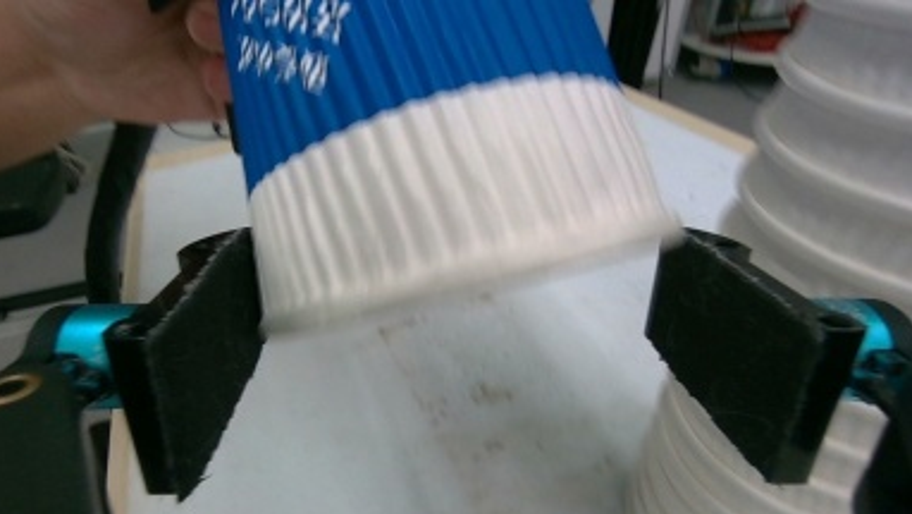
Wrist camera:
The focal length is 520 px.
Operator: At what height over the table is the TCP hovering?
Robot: approximately 133 millimetres
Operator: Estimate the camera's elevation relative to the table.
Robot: approximately 210 millimetres
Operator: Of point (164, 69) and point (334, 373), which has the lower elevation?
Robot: point (334, 373)
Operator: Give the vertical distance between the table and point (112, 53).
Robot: approximately 166 millimetres
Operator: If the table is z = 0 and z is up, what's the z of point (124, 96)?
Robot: approximately 148 millimetres
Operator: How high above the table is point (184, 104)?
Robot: approximately 144 millimetres
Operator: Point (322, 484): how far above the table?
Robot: approximately 0 millimetres
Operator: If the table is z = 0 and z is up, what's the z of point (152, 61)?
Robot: approximately 162 millimetres
